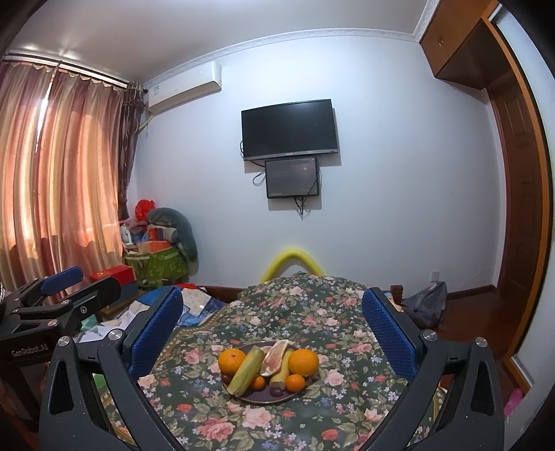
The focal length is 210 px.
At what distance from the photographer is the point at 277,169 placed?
5.072 ft

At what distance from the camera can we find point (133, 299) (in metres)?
1.048

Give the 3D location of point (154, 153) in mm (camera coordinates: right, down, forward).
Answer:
(-1213, -797, 1895)

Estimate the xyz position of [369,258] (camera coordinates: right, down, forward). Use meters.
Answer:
(0.767, 0.220, 1.550)

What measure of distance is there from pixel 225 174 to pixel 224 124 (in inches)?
17.69

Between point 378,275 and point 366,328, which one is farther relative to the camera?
point 378,275

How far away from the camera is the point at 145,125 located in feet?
6.167

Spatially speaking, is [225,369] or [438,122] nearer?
[225,369]

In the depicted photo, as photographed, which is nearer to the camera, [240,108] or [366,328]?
[366,328]

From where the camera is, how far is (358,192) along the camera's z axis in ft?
4.910

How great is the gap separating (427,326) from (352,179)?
4.003ft

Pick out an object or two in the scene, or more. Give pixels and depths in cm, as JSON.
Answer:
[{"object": "floral-clothed table", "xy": [347, 399], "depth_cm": 29.2}]

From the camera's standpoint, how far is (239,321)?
66.9 centimetres

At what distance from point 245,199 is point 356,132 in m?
1.034

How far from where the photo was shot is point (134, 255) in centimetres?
153.7

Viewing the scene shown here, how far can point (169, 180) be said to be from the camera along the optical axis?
1884mm

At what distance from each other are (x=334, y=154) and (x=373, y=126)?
0.410 metres

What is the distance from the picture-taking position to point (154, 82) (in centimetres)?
172.3
